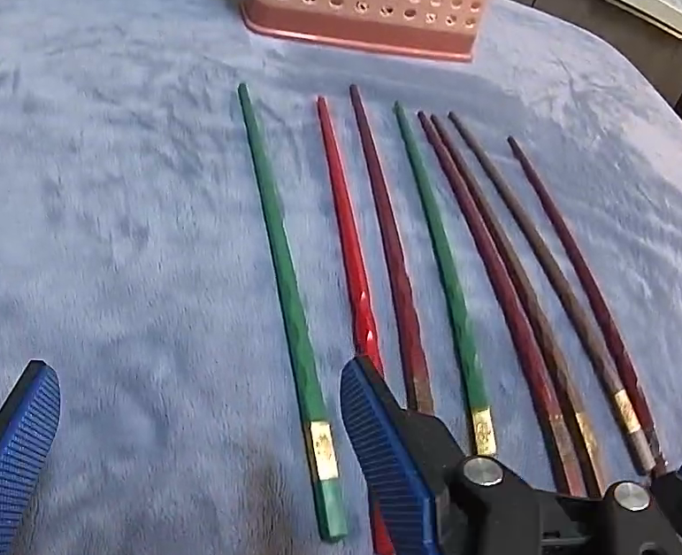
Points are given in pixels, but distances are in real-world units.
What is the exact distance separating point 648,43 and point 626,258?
936mm

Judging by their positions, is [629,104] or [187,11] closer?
[187,11]

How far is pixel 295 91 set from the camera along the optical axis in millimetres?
304

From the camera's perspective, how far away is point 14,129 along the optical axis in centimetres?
22.1

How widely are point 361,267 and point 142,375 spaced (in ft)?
0.322

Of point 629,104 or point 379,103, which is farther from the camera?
point 629,104

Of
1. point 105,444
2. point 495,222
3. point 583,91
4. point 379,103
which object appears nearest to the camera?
point 105,444

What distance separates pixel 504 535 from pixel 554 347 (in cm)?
16.9

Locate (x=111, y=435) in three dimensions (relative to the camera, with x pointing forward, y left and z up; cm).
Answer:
(15.3, 6.8, -5.0)

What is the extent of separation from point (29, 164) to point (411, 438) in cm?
20.5

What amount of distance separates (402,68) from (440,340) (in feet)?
0.731

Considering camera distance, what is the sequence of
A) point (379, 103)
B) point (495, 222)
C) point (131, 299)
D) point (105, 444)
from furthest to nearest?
1. point (379, 103)
2. point (495, 222)
3. point (131, 299)
4. point (105, 444)

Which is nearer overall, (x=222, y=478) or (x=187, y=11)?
(x=222, y=478)

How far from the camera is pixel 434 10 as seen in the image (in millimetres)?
362

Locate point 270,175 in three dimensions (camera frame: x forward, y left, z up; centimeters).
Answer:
(24.8, 3.2, 4.7)

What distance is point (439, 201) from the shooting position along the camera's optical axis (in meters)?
0.275

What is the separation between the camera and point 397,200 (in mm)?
265

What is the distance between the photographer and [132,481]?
14.7 centimetres

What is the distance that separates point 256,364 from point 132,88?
0.175 m

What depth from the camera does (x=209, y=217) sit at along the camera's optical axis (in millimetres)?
222

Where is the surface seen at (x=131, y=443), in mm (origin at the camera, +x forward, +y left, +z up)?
(153, 62, -53)

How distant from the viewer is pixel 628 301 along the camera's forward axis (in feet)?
0.882

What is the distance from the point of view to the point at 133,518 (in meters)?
0.140
